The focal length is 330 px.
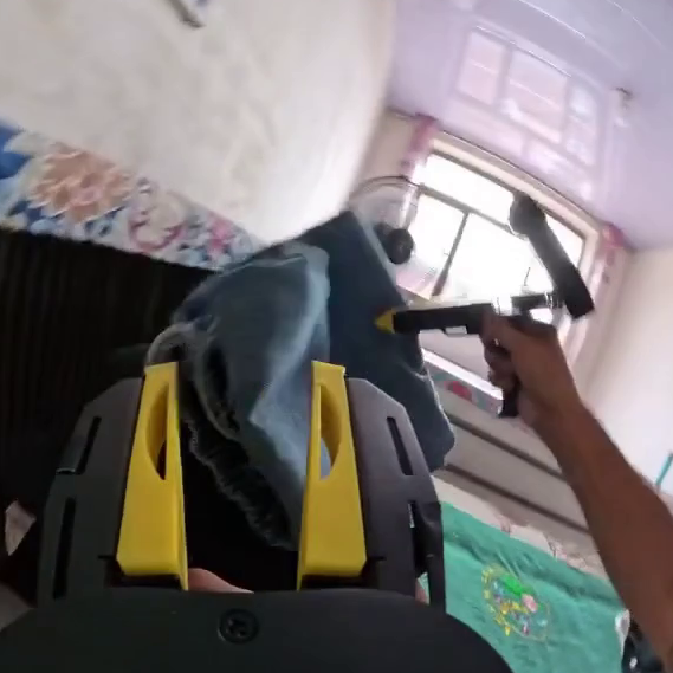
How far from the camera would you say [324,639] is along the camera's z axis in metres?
0.041

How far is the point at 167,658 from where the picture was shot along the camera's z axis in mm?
32

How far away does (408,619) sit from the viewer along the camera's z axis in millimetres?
47

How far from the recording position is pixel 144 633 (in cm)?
3.4

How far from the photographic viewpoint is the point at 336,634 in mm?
42

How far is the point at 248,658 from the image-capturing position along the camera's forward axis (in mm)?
36

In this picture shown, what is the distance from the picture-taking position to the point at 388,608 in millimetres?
48
